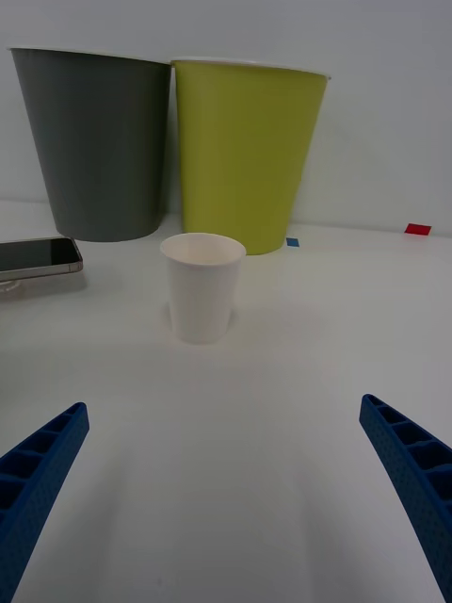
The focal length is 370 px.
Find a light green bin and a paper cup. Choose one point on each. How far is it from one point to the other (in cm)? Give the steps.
Light green bin: at (244, 152), depth ≈ 44.5 cm
Paper cup: at (202, 285), depth ≈ 29.0 cm
Gap across the image ≈ 17.3 cm
Depth gap = 44.5 − 29.0 = 15.5 cm
Distance = √(gap across the image² + depth gap²) = √(17.3² + 15.5²) = 23.2 cm
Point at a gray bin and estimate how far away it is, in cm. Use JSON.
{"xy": [98, 141], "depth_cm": 45.3}
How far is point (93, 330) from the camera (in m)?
0.340
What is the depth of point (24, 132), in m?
0.621
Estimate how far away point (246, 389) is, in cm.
28.6
